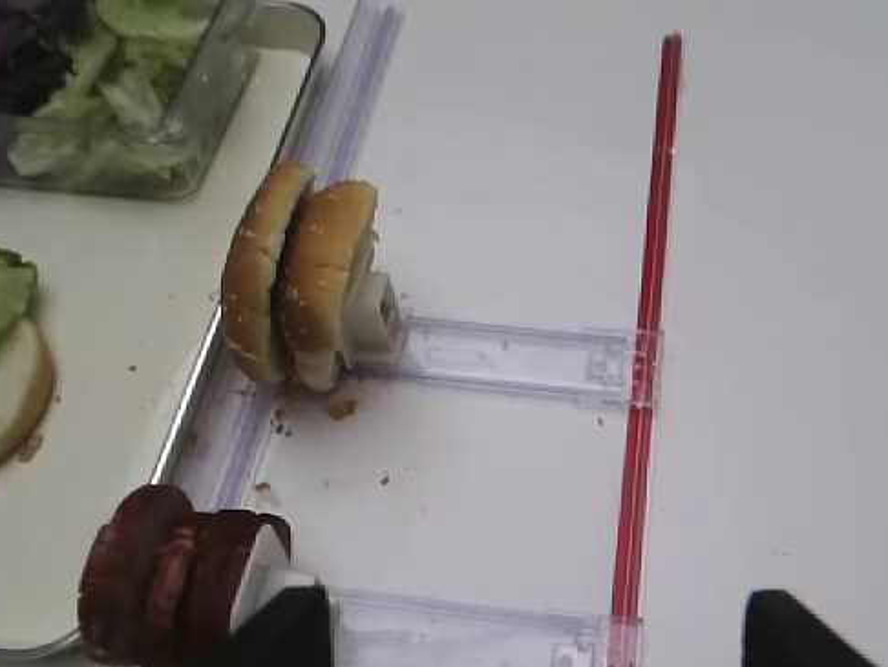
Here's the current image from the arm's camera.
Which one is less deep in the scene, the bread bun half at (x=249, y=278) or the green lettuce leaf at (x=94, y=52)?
the bread bun half
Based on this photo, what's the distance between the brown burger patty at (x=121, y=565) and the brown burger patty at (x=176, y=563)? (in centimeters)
1.8 centimeters
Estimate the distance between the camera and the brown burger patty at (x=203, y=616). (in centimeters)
28.6 centimeters
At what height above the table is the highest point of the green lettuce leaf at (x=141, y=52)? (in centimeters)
2.8 centimeters
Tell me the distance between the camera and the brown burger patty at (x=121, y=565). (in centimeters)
27.7 centimeters
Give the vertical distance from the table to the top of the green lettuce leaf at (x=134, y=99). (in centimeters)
2.8 centimeters
